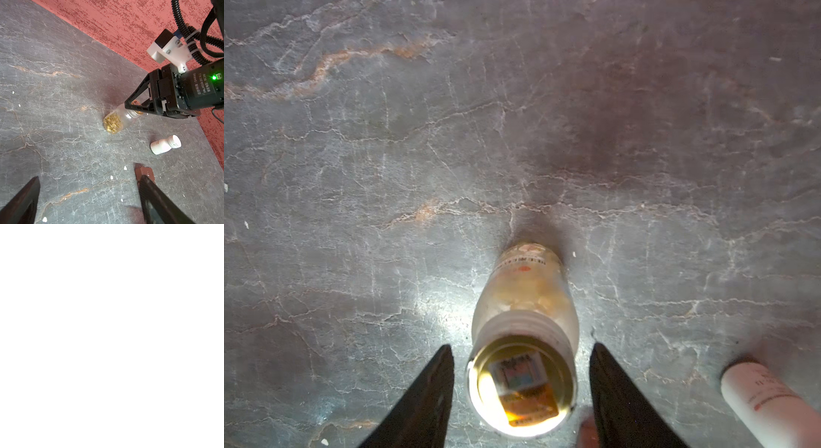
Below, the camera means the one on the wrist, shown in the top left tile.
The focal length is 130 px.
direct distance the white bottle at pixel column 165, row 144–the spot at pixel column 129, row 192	163 mm
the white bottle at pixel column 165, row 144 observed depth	382 mm
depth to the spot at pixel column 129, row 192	289 mm
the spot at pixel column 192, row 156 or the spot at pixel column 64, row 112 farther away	The spot at pixel column 192, row 156
